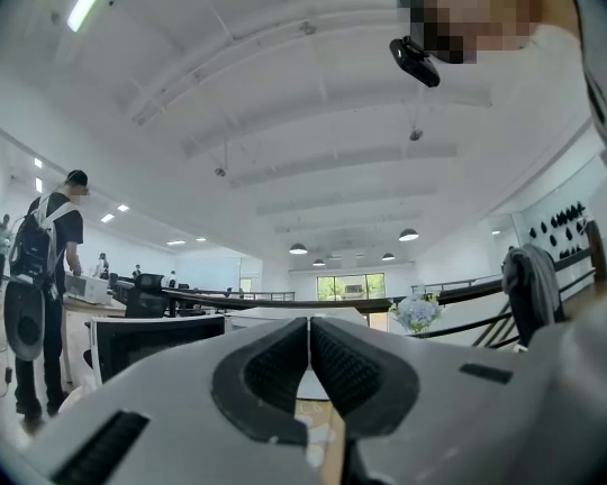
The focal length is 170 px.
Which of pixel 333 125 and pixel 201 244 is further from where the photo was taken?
pixel 201 244

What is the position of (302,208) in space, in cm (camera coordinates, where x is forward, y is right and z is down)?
(489.1, -1.7, -101.1)

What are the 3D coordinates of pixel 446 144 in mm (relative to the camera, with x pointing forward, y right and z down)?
(2499, 2954, -1978)

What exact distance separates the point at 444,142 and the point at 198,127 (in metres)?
4.672

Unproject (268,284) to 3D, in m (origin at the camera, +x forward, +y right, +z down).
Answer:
(5.857, -1.250, 1.503)

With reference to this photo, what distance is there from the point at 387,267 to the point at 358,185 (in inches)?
157.76

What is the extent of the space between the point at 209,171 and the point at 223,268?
3.393 meters

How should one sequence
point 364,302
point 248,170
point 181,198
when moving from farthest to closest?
point 248,170 > point 181,198 > point 364,302

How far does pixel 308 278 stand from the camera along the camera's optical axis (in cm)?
690.8

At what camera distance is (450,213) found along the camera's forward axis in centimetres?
473.3

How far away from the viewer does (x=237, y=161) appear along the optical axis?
323.5 centimetres

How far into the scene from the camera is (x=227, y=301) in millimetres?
1087

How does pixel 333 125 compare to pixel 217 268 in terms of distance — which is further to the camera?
pixel 217 268

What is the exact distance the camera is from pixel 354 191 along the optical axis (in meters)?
4.454

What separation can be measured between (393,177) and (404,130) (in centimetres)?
149.2

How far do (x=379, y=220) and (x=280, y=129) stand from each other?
4.313 metres

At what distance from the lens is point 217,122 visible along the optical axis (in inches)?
87.75

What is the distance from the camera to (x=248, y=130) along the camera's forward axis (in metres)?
2.378

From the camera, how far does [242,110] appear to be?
2078 millimetres

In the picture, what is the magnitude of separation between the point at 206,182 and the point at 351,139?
326.2 cm

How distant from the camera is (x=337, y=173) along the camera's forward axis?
368.6 cm

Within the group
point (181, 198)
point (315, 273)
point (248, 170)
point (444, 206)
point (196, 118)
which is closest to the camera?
point (196, 118)

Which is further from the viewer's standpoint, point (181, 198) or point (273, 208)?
point (273, 208)
